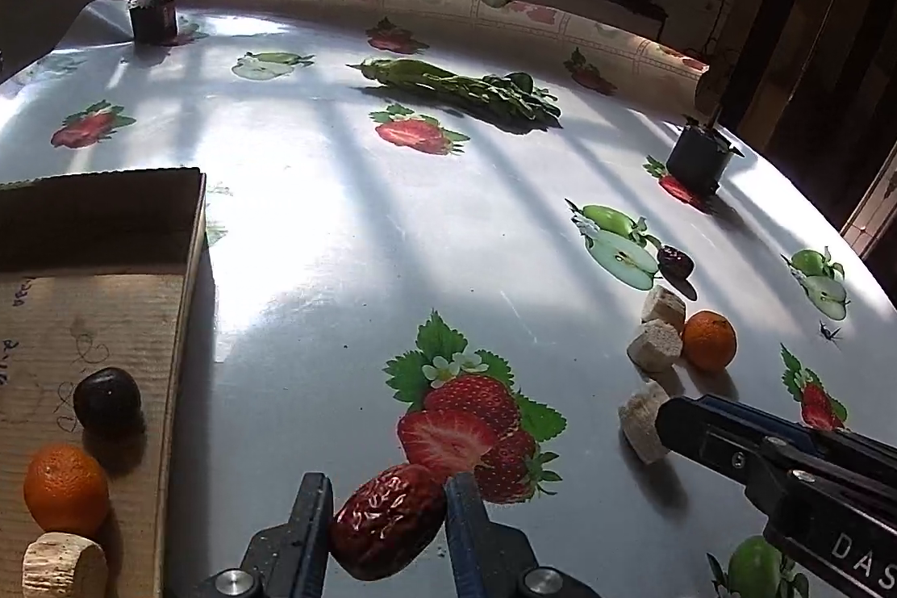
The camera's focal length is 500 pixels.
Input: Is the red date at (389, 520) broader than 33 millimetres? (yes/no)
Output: No.
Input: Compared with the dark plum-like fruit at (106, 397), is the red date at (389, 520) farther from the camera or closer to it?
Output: Closer.
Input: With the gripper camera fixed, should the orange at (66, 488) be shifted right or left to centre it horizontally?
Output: Right.
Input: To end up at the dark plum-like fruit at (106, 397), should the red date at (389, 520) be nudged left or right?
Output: Left.
